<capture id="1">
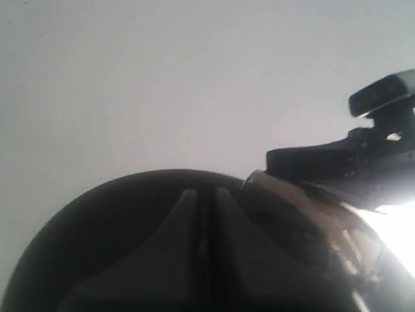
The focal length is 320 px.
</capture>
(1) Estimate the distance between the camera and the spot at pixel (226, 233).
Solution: 8.4cm
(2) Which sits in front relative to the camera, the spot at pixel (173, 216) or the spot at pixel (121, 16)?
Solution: the spot at pixel (173, 216)
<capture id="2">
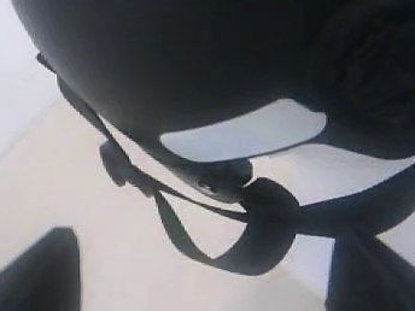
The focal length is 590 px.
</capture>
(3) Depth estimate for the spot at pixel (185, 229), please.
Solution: 52.7cm
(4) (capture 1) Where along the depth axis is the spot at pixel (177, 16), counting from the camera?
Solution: 29.6cm
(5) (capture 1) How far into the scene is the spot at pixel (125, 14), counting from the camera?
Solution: 28.2cm
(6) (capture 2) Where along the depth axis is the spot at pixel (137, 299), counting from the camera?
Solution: 50.8cm
